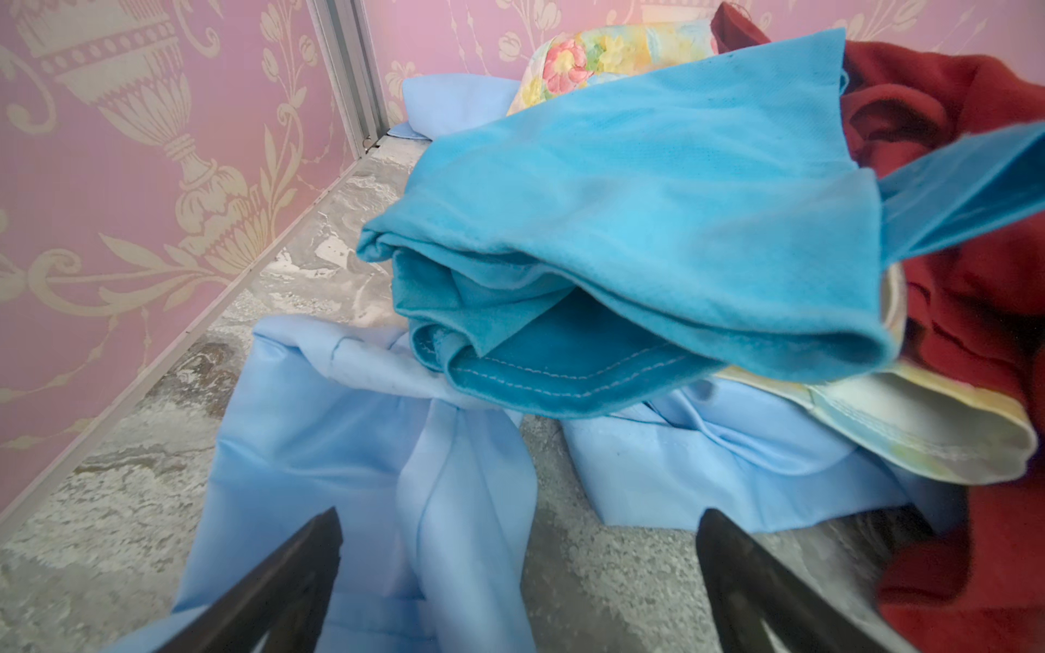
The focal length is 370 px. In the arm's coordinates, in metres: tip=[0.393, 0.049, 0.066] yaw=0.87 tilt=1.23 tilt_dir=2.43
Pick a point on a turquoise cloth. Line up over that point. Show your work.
Turquoise cloth: at (644, 234)
Spot straight below the gripper: (511, 582)
Offset right in the image: about 0.032 m
Offset up in the image: about 0.052 m
Image right, in the arm's axes = (cos(yaw), sin(yaw)) = (cos(0.87), sin(0.87)) = (0.645, 0.764)
Image up, in the arm's axes = (-sin(yaw), cos(yaw)) = (-0.764, 0.645)
Move = offset right * image right + offset up * image up = 0.032 * (0.645, 0.764) + 0.052 * (-0.764, 0.645) = (-0.019, 0.058) m
New position = tip + move = (0.393, 0.049) + (-0.019, 0.058) = (0.374, 0.107) m
Distance to move = sqrt((-0.019)^2 + 0.058^2) = 0.061 m
Lined up before the move (within 0.02 m)? 0.061 >= 0.02, so no
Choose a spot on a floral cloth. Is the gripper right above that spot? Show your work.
Floral cloth: at (600, 55)
Spot straight below the gripper: (511, 582)
Offset right in the image: about 0.069 m
Offset up in the image: about 0.320 m
Image right, in the arm's axes = (cos(yaw), sin(yaw)) = (cos(0.87), sin(0.87)) = (0.645, 0.764)
Image up, in the arm's axes = (-sin(yaw), cos(yaw)) = (-0.764, 0.645)
Move = offset right * image right + offset up * image up = 0.069 * (0.645, 0.764) + 0.320 * (-0.764, 0.645) = (-0.200, 0.259) m
New position = tip + move = (0.393, 0.049) + (-0.200, 0.259) = (0.193, 0.308) m
Distance to move = sqrt((-0.200)^2 + 0.259^2) = 0.327 m
Lined up (within 0.02 m)? 0.327 >= 0.02, so no
